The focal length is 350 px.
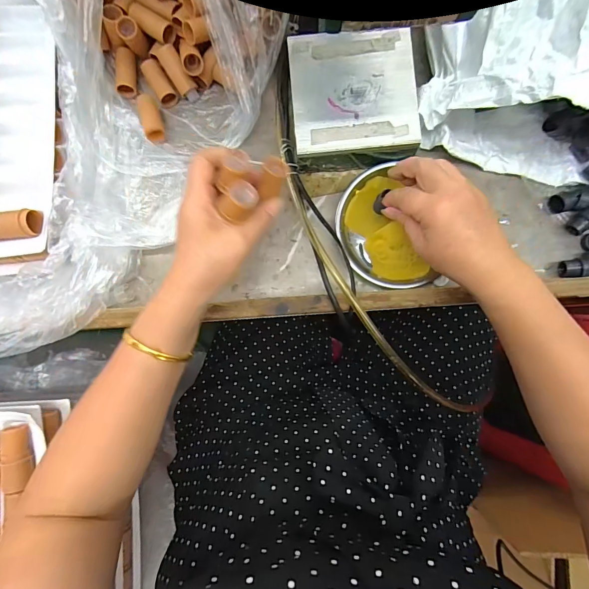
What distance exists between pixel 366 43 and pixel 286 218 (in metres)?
0.19

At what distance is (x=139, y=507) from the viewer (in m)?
0.56

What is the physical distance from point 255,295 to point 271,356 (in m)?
0.12

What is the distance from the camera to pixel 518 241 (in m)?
0.38

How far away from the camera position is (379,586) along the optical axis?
0.17 metres

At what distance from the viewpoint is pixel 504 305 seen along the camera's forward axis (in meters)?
0.28

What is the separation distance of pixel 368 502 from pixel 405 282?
20.8 centimetres

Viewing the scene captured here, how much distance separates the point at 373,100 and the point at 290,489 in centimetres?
36.4

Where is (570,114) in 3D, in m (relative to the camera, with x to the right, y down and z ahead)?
(0.279, -0.183, 0.355)

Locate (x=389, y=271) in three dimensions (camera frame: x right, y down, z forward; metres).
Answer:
(0.101, -0.024, 0.375)

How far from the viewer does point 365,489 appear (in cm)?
27.1

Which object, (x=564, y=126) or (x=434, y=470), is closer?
(x=434, y=470)

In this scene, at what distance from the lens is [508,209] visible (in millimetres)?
383

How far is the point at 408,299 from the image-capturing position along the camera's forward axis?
0.36 meters

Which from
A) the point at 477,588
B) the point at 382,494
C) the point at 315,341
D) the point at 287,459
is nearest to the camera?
the point at 477,588

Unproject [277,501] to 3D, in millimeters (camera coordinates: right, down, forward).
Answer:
(-14, 167, 283)

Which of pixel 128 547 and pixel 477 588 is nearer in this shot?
pixel 477 588

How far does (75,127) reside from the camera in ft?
1.16

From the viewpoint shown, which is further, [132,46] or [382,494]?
[132,46]

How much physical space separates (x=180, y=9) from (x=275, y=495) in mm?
474

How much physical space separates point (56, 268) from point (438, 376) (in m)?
0.44

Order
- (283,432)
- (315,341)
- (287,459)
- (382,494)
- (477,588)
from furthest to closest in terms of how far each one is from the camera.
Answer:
(315,341)
(283,432)
(287,459)
(382,494)
(477,588)

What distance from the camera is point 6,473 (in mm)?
329
